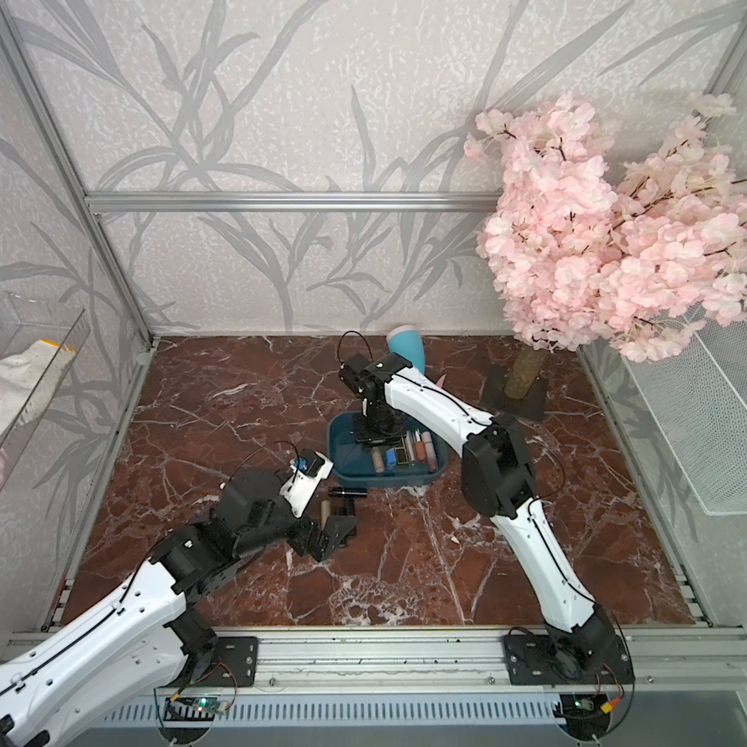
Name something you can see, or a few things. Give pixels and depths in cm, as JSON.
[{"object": "aluminium front rail", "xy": [404, 663], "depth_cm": 76.2}]
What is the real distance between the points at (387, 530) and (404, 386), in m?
0.333
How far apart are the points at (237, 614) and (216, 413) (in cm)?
44.6
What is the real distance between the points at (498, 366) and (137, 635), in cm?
96.5
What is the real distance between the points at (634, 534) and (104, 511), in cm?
105.1
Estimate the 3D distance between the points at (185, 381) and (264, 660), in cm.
64.7
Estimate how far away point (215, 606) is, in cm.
81.2
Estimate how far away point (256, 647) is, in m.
0.761
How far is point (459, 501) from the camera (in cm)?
94.0
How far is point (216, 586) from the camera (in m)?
0.555
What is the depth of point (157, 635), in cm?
62.8
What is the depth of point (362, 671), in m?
0.744
